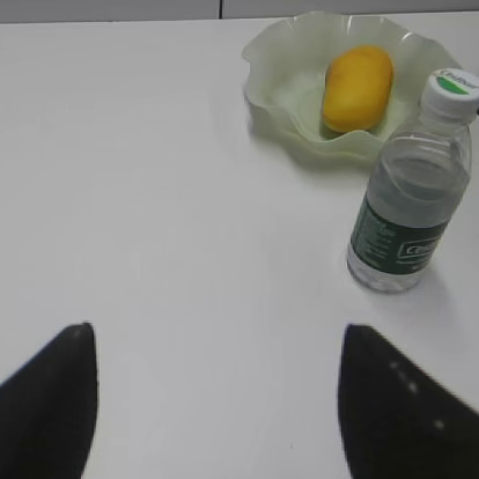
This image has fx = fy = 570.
The bottle: still ahead of the fingertips after they advance 500 millimetres in the direction they face? Reply YES or NO.
NO
In the left-right direction, how far is the bottle from the fingers?
right by 127 millimetres
